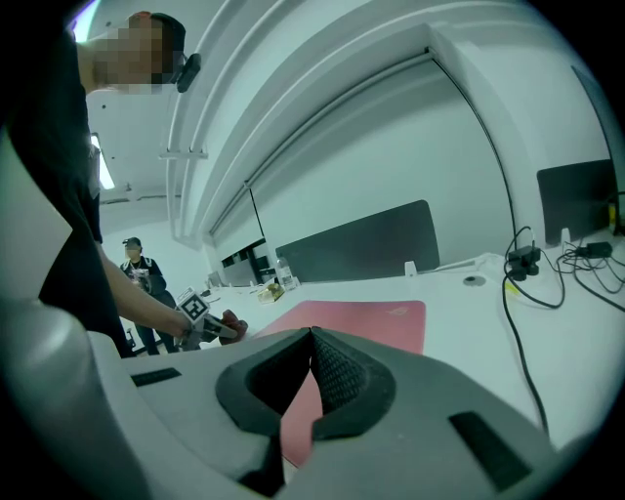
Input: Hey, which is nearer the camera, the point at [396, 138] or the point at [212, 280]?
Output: the point at [396, 138]
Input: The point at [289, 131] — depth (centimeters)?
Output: 89.1 cm
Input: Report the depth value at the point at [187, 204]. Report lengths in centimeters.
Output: 167.1 cm
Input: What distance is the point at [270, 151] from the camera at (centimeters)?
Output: 106.7 cm
